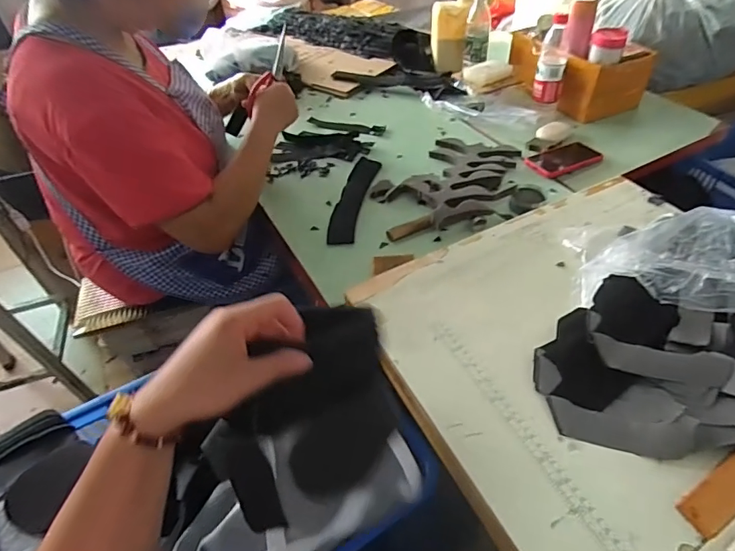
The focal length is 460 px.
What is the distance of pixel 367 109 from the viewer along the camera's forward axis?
1.14 meters

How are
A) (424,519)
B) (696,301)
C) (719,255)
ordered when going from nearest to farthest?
(696,301), (719,255), (424,519)

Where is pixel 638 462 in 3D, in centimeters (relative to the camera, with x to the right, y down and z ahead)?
(27.4, 18.8, 44.6)

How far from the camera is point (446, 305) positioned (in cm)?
59.9

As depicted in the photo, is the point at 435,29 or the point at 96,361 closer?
the point at 435,29

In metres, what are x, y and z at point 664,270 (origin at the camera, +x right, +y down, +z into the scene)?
(0.352, -0.006, 0.510)

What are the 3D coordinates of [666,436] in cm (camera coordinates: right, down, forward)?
(29.9, 16.0, 43.8)

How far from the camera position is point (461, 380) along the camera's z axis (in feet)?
1.71

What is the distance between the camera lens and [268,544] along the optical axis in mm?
497

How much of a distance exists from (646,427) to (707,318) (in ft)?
0.59

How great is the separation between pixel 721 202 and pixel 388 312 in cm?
109.3

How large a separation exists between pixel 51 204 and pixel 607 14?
1484 mm

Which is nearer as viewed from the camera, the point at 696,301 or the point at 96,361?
the point at 696,301

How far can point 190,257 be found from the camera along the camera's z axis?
870 millimetres

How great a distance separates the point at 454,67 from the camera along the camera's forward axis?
1.25 metres

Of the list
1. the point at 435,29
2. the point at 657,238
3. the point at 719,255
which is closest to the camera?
the point at 719,255

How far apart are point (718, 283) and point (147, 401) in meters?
0.56

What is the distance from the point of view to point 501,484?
0.43 meters

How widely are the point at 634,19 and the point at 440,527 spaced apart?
1423 millimetres

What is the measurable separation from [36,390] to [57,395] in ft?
0.22

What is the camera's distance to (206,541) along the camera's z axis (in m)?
0.52

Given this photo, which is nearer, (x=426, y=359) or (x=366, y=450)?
(x=366, y=450)

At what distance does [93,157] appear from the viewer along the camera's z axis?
681 millimetres
